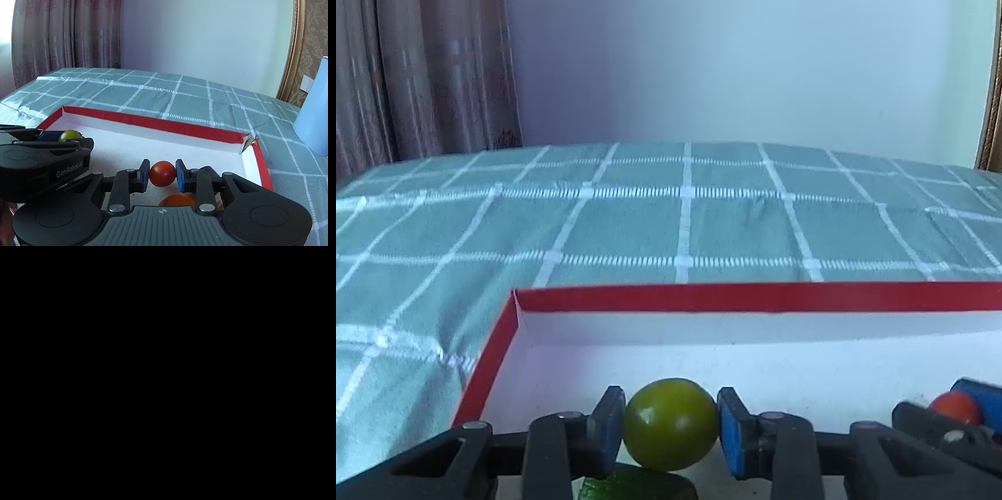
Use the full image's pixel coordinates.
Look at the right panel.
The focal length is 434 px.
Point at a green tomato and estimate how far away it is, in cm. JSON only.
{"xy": [670, 423], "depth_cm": 13.1}
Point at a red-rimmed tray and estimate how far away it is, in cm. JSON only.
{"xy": [766, 293], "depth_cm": 21.1}
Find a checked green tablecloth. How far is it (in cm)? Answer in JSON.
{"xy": [685, 214], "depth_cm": 35.0}
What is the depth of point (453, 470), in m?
0.070
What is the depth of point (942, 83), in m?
0.762
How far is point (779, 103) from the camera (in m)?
0.935
